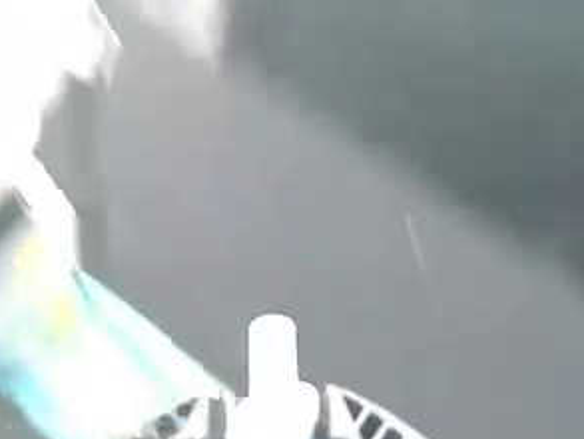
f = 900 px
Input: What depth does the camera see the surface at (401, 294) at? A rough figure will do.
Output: I'd estimate 46 cm.
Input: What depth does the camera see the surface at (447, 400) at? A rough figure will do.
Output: I'd estimate 42 cm.
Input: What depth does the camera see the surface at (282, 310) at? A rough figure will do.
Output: I'd estimate 44 cm.
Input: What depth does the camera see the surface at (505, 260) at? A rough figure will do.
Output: I'd estimate 49 cm.
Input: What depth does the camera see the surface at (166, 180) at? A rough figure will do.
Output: I'd estimate 50 cm.
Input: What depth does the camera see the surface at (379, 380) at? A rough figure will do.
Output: I'd estimate 42 cm.
